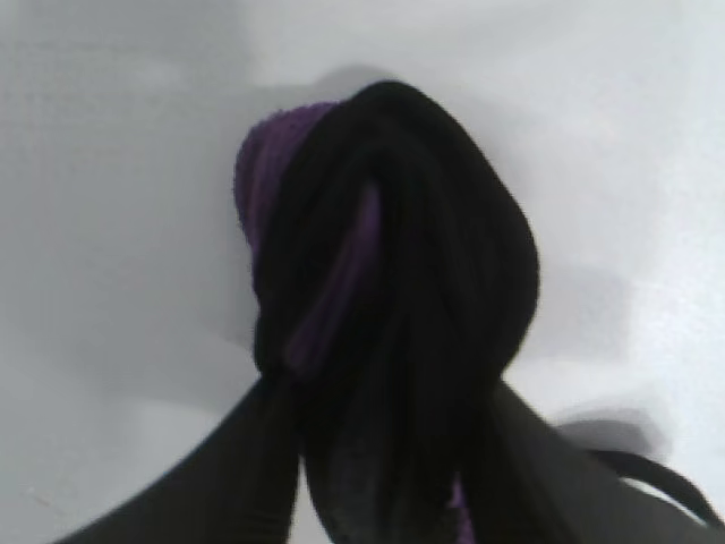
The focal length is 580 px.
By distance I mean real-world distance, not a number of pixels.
Pixel 121,75 lies at a distance from pixel 195,262 of about 2.0 inches.
Measured from the camera, pixel 179,430 is 6.5 inches away.
Pixel 195,262 sits 6.1 inches from the camera.
